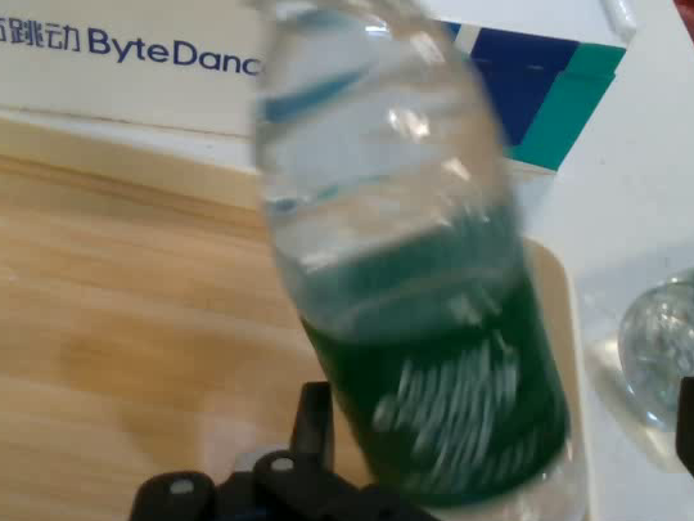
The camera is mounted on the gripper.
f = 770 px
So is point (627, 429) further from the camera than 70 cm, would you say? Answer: No
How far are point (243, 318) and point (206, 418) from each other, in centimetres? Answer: 4.1 cm
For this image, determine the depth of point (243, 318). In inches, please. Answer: 11.0 in
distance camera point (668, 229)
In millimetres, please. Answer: 353 mm
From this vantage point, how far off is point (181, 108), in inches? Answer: 12.8 in
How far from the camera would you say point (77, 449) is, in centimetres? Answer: 24.1 cm
